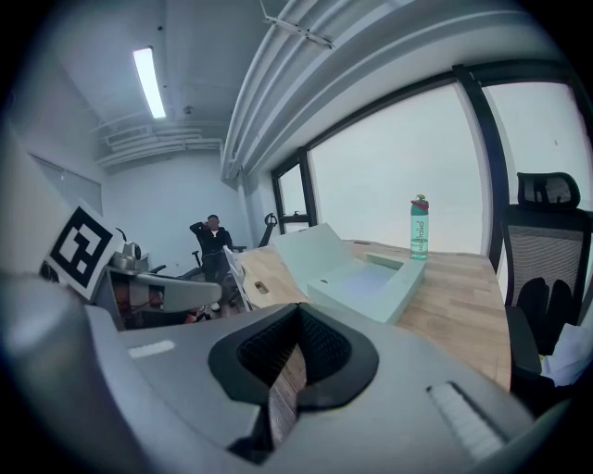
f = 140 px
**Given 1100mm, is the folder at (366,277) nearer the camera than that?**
yes

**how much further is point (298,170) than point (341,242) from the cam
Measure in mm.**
1160mm

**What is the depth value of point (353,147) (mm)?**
1083mm

